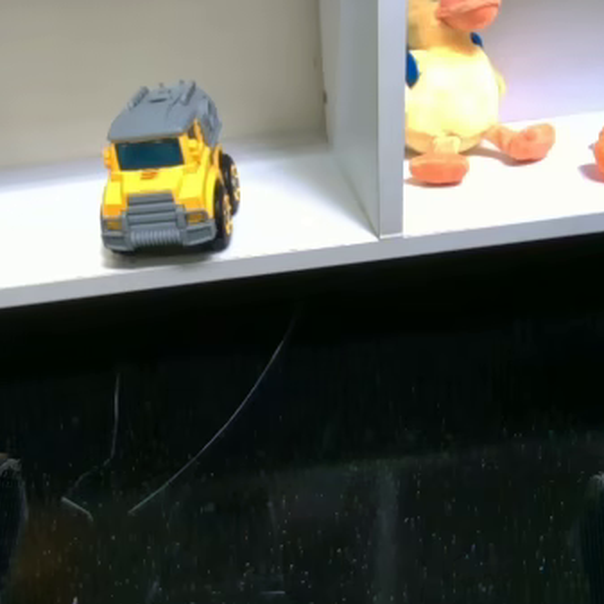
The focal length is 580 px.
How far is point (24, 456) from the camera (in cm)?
32.2
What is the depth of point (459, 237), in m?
0.294
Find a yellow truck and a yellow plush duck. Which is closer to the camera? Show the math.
Yellow truck: at (169, 205), depth ≈ 27.7 cm
Yellow plush duck: at (456, 88), depth ≈ 34.0 cm
Comparison: 27.7 < 34.0
Closer: yellow truck
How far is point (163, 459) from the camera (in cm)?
30.9
